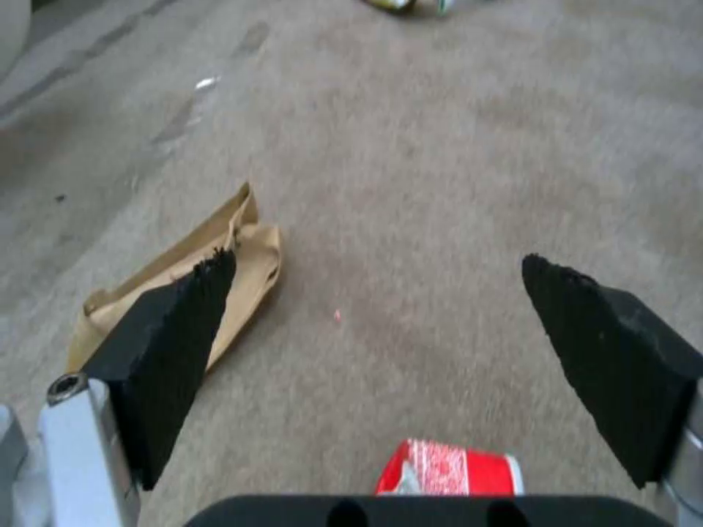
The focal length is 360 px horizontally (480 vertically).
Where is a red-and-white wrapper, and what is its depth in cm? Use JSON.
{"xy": [423, 467], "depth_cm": 21.6}
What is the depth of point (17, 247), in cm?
40.1
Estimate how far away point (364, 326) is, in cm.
30.1
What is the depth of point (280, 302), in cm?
32.2
